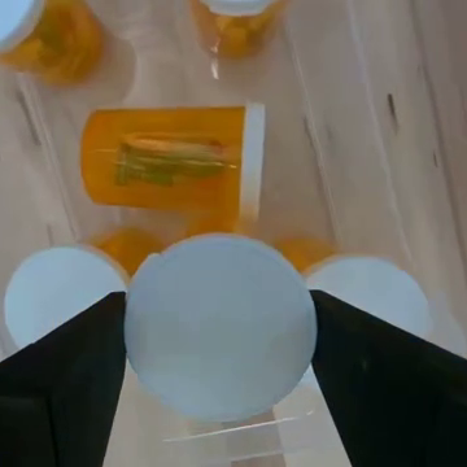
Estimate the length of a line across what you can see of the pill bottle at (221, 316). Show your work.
True size ≈ 4.4 cm
Edges: (221, 235), (221, 420)
Apparent size = 420 − 235 = 185 px
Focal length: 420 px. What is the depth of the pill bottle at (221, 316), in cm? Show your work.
Distance from the camera = focal length × true size ÷ apparent size = 420 × 4.4 ÷ 185 = 10.0 cm
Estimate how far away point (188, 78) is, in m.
0.188
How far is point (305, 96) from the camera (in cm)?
18.3
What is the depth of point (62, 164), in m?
0.201
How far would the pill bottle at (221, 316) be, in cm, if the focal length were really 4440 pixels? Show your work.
Distance from the camera = focal length × true size ÷ apparent size = 4440 × 4.4 ÷ 185 = 105.6 cm
